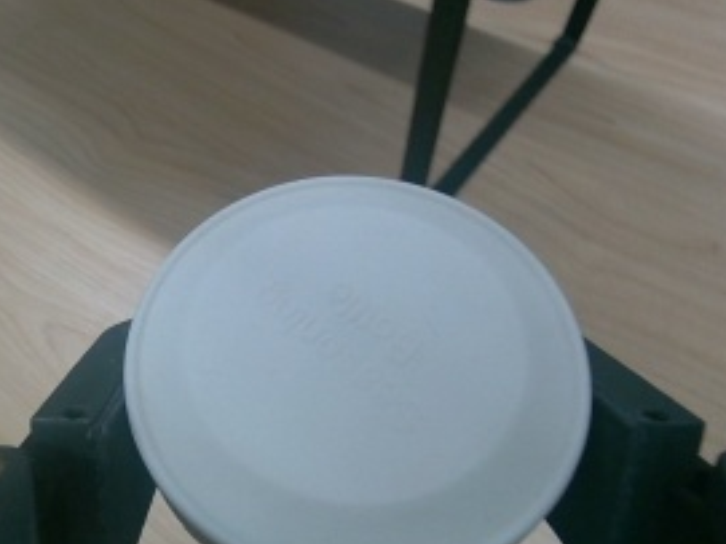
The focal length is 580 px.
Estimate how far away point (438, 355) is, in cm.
8.0
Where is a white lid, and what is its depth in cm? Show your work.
Location: (360, 389)
Opposite edges: (198, 227), (512, 542)
Size in the image = sqrt((512 - 198)**2 + (542 - 227)**2) = 445 px
Physical size ~ 6.1 cm
Distance from the camera = focal length * physical size / size in the image = 580 * 6.1 / 445 = 8.0 cm
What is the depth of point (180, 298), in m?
0.085
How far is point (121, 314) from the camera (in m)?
0.383
